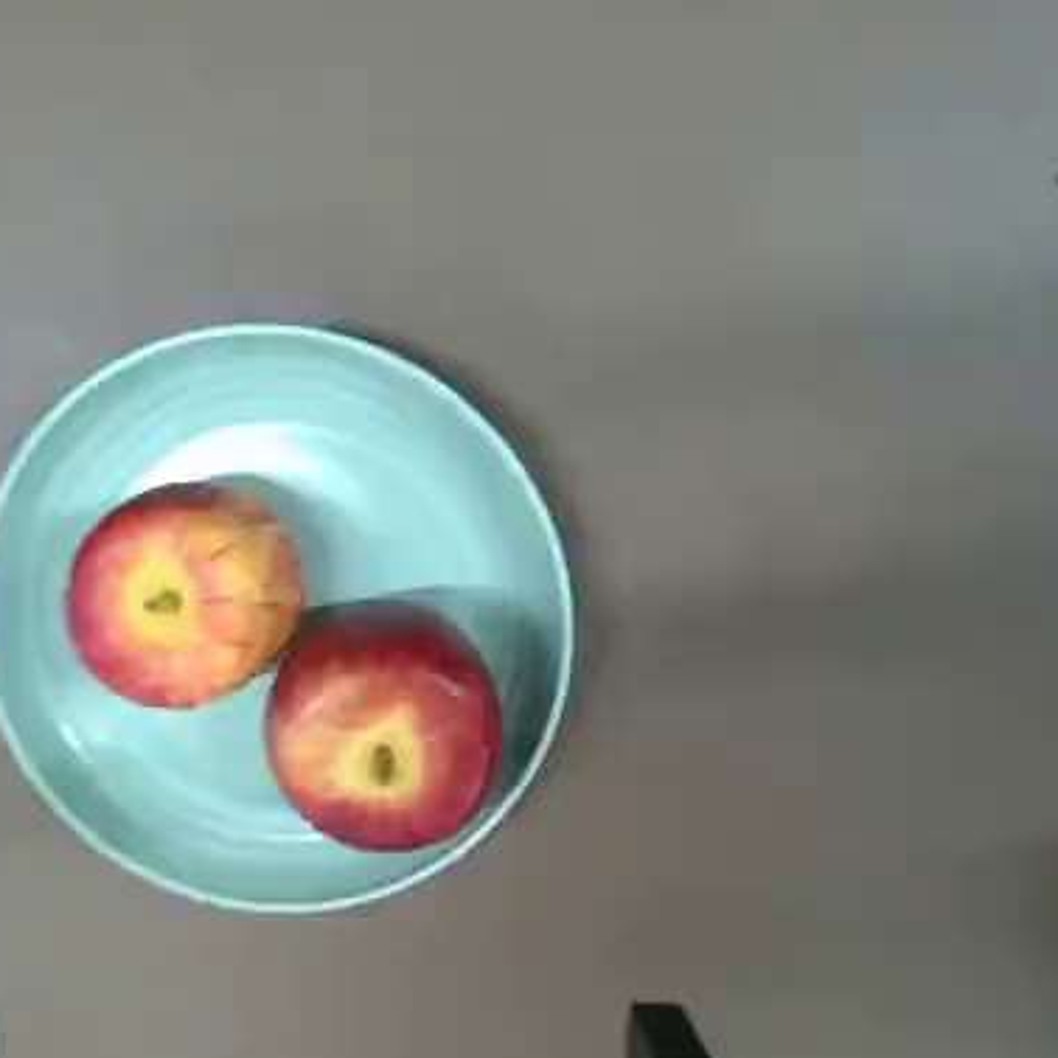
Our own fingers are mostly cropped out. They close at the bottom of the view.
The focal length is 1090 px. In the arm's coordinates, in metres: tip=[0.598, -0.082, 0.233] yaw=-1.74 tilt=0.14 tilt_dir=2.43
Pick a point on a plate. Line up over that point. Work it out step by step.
Plate: pixel (397, 484)
Where the gripper would land: (396, 699)
Gap right in the image ≈ -0.003 m
Gap up in the image ≈ 0.057 m
Image right, in the arm's axes = (cos(yaw), sin(yaw)) = (cos(-1.74), sin(-1.74)) = (-0.168, -0.986)
Image up, in the arm's axes = (-sin(yaw), cos(yaw)) = (0.986, -0.168)
Move = gap right × image right + gap up × image up = -0.003 × (-0.168, -0.986) + 0.057 × (0.986, -0.168) = (0.057, -0.007) m
Target = tip + move = (0.598, -0.082) + (0.057, -0.007) = (0.655, -0.089) m
Distance to move = √(0.057² + (-0.007)²) = 0.057 m
Lined up before moving (within 0.02 m)? 0.057 ≥ 0.02, so no
